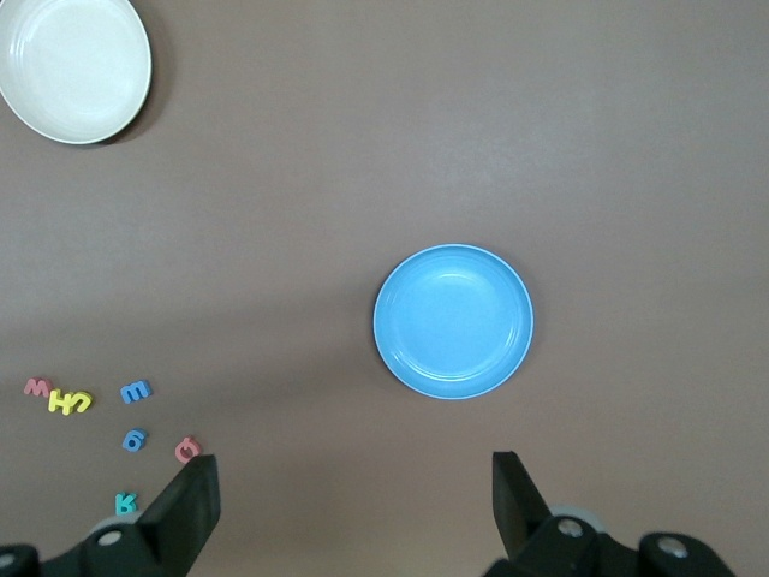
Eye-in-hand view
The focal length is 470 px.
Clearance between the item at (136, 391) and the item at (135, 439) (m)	0.040
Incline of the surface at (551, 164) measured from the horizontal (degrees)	0
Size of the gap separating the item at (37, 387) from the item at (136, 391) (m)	0.100
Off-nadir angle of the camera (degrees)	9
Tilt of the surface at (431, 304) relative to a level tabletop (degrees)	1
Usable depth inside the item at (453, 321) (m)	0.019
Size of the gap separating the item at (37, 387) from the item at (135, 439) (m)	0.118
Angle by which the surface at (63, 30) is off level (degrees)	1
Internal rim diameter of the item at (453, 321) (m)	0.186
